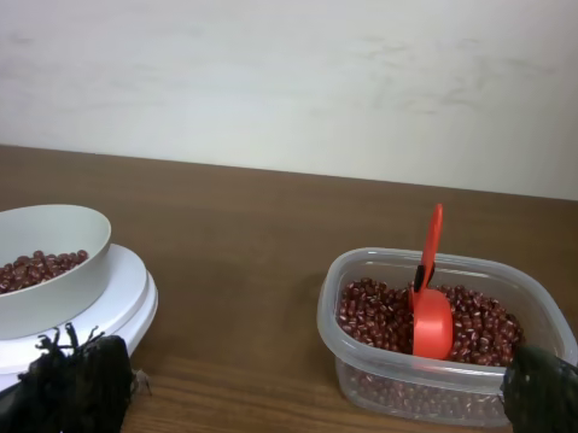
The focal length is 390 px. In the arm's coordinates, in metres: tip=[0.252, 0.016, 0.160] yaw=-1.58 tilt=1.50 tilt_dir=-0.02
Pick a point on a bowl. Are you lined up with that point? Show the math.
Bowl: pixel (21, 268)
Spot straight below the gripper: below the picture
Error right in the picture ~ -0.230 m
Error up in the picture ~ 0.177 m
Picture right, in the arm's axes = (cos(yaw), sin(yaw)) = (cos(-1.58), sin(-1.58)) = (-0.009, -1.000)
Picture up, in the arm's axes = (-sin(yaw), cos(yaw)) = (1.000, -0.009)
Move = error right * picture right + error up * picture up = -0.230 * (-0.009, -1.000) + 0.177 * (1.000, -0.009) = (0.179, 0.228) m
Target = tip + move = (0.252, 0.016) + (0.179, 0.228) = (0.431, 0.244) m
Distance to move = sqrt(0.179**2 + 0.228**2) = 0.290 m
Lined up (within 0.02 m)? 0.290 >= 0.02, so no
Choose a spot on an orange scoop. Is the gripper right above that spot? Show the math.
Orange scoop: pixel (428, 304)
Spot straight below the gripper: below the picture
Error right in the picture ~ 0.078 m
Error up in the picture ~ 0.145 m
Picture right, in the arm's axes = (cos(yaw), sin(yaw)) = (cos(-1.58), sin(-1.58)) = (-0.009, -1.000)
Picture up, in the arm's axes = (-sin(yaw), cos(yaw)) = (1.000, -0.009)
Move = error right * picture right + error up * picture up = 0.078 * (-0.009, -1.000) + 0.145 * (1.000, -0.009) = (0.144, -0.079) m
Target = tip + move = (0.252, 0.016) + (0.144, -0.079) = (0.396, -0.063) m
Distance to move = sqrt(0.144**2 + (-0.079)**2) = 0.164 m
Lined up (within 0.02 m)? 0.164 >= 0.02, so no
